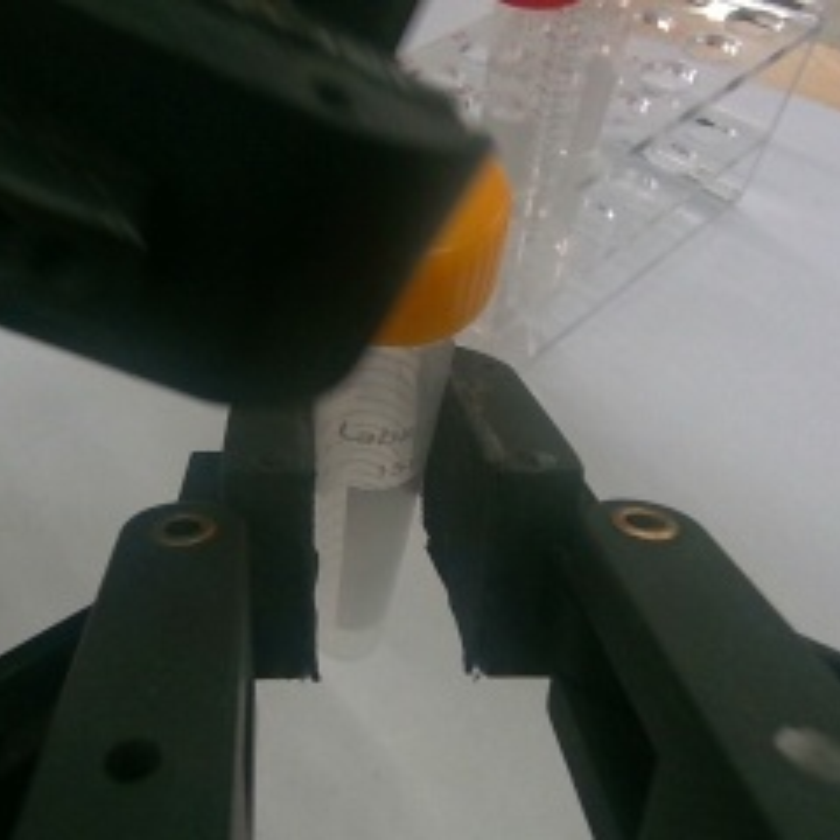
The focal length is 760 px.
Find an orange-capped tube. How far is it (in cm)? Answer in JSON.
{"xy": [379, 411], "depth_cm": 8.5}
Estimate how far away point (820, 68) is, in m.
0.40
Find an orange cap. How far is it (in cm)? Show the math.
Position in the image: (446, 295)
Edge pixels: (415, 343), (509, 195)
Size in the image = sqrt((509 - 415)^2 + (343 - 195)^2) = 175 px
Actual size ≈ 1.6 cm
Distance from the camera = focal length * actual size / size in the image = 760 * 1.6 / 175 = 6.9 cm
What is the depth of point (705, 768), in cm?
5.1
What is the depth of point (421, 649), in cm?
19.0
